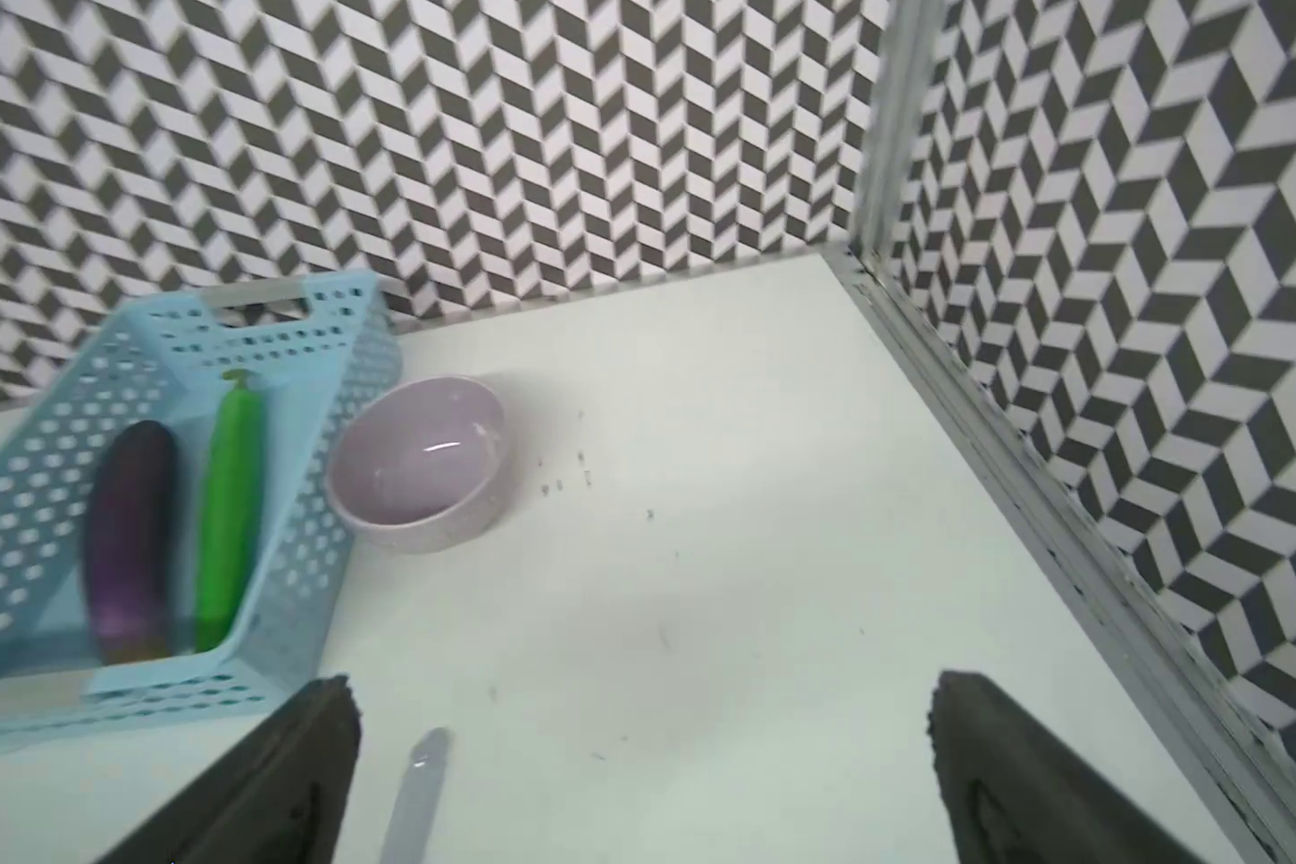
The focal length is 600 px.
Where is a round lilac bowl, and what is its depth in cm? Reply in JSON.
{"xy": [441, 525], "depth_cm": 35.1}
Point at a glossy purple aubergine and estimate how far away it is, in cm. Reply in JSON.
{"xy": [129, 534], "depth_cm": 37.8}
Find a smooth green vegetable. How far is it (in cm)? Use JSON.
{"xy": [228, 515], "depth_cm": 40.1}
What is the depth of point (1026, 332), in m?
0.433
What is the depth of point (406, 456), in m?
0.435
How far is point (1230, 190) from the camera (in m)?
0.289
